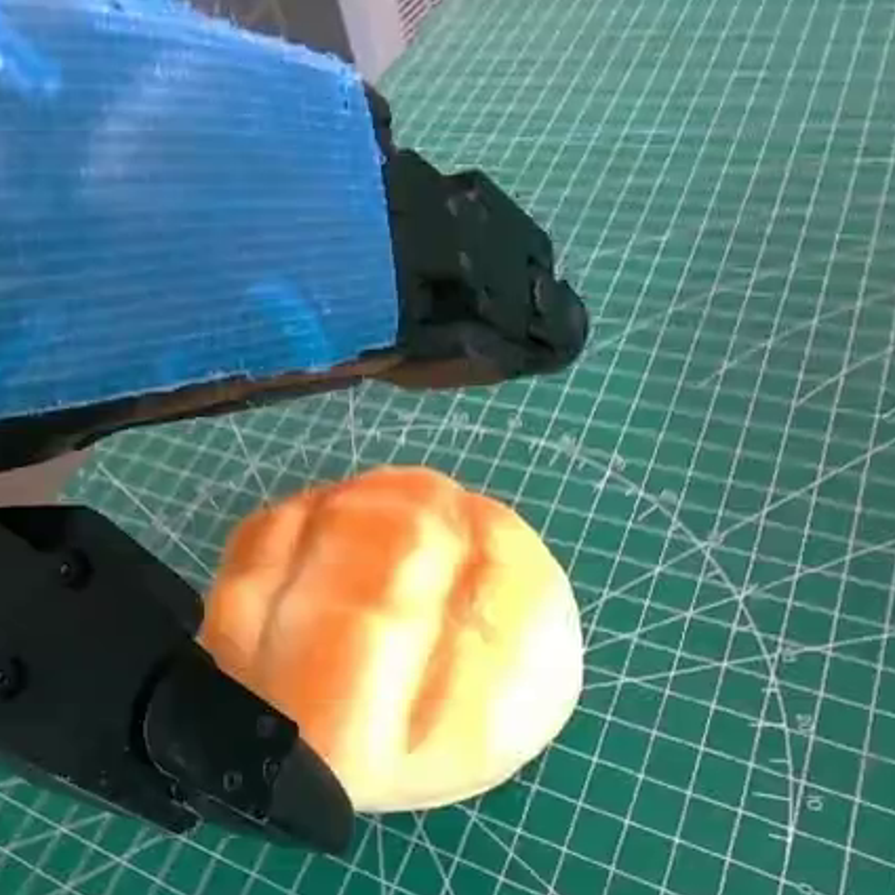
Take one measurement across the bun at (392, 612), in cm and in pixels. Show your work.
Physical size: about 7.1 cm
Endpoints: (285, 499), (529, 758)
Size in pixels = sqrt((529 - 285)^2 + (758 - 499)^2) = 356 px
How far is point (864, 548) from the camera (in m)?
0.184
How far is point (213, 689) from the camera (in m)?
0.095
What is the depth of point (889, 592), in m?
0.177
